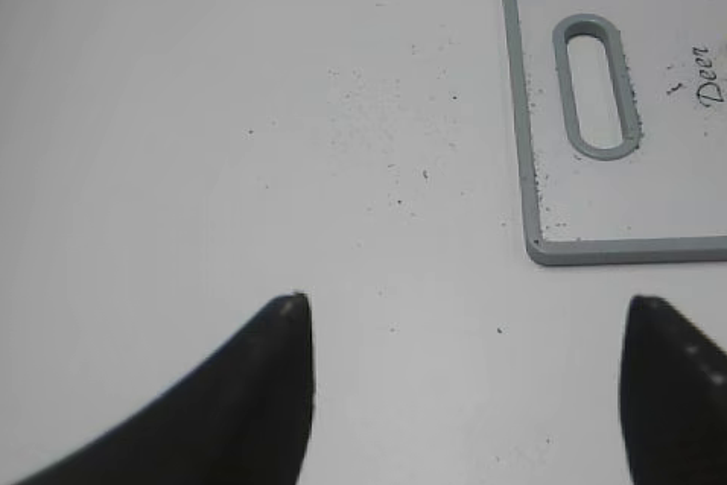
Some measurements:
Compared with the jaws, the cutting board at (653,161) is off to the right.
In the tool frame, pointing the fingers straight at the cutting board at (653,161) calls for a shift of 10.3 cm right and 7.1 cm down.
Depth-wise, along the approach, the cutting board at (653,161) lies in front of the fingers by 27.2 cm.
